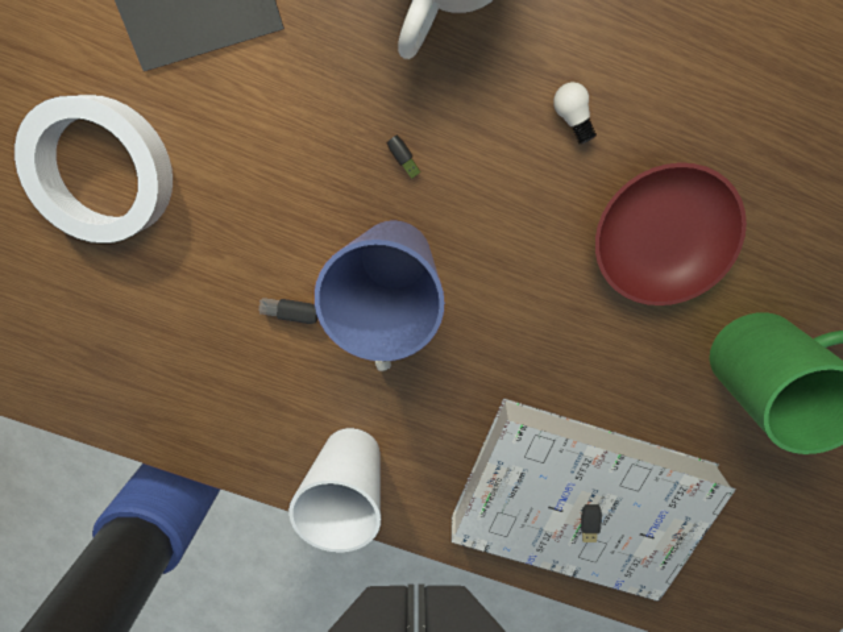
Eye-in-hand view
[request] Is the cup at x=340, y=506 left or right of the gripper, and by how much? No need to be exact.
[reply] left by 0.07m
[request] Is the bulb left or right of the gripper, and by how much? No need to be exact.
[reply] right by 0.11m
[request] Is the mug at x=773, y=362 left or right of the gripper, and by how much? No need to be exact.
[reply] right by 0.25m
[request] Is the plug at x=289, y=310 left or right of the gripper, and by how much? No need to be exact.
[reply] left by 0.10m
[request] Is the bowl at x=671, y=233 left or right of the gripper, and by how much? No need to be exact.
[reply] right by 0.19m
